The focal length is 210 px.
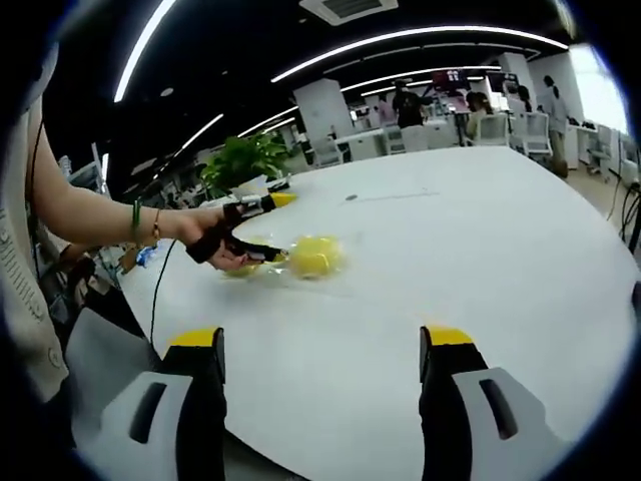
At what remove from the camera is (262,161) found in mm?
782

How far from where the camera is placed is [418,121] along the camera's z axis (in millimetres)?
2286

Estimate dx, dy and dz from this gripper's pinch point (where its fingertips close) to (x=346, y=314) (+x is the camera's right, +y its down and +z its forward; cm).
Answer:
(1.9, 4.2, 12.7)

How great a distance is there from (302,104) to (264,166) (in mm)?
5426

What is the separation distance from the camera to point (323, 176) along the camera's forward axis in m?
1.02

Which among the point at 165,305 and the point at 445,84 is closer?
the point at 165,305

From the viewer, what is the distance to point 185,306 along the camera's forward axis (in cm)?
37.8

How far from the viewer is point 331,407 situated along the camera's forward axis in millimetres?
150

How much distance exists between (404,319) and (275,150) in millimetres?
808

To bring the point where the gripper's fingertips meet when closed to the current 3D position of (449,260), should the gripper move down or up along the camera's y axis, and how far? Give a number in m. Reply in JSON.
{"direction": "up", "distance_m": 0.022}

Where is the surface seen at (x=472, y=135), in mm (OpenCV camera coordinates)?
(1772, -1196, 1816)

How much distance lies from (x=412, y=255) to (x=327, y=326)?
16.9 cm

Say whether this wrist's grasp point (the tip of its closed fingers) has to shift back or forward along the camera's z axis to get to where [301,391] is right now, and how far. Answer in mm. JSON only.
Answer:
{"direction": "forward", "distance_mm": 47}

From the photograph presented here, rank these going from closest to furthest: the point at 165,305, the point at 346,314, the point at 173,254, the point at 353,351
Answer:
the point at 353,351 < the point at 346,314 < the point at 165,305 < the point at 173,254

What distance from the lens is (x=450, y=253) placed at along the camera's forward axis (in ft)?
0.91

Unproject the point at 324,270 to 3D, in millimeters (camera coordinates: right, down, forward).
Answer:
(3, 53, 336)

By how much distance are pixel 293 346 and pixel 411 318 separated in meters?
0.14

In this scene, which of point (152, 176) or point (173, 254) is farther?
point (152, 176)

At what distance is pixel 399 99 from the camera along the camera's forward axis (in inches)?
88.38

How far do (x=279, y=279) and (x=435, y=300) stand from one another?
0.26 m

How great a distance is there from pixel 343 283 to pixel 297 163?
4922 millimetres

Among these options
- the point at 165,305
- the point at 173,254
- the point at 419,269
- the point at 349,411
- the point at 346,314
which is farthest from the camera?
the point at 173,254

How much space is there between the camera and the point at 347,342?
0.708ft

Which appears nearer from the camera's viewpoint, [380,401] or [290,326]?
[380,401]

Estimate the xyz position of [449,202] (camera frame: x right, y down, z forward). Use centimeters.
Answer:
(28.4, -7.7, 40.8)

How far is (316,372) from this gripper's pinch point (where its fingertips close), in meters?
0.11

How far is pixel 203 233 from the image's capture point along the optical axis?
27.9cm
